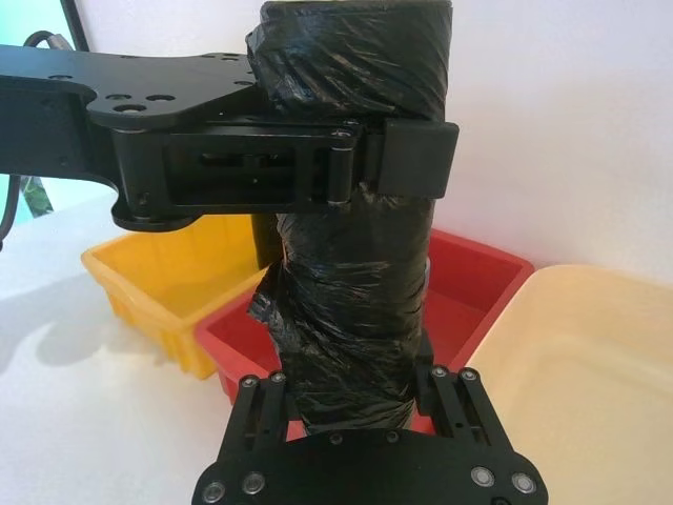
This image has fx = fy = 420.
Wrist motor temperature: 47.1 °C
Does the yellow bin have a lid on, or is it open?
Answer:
Open, no lid
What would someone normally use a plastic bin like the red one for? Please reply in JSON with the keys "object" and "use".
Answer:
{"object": "red plastic bin", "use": "holding, sorting or storing items"}
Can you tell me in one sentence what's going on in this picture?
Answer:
Black robotic gripper parts are around an upright bundle of wrinkled black plastic, with yellow, red and beige plastic bins behind it on a white surface.
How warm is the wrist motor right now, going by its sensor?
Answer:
47.1 °C
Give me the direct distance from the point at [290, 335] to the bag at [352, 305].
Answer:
2.6 cm.
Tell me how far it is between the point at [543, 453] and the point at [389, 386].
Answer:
21.8 cm.
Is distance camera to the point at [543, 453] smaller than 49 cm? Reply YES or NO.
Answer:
YES.
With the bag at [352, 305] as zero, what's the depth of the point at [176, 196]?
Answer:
-3.8 cm.
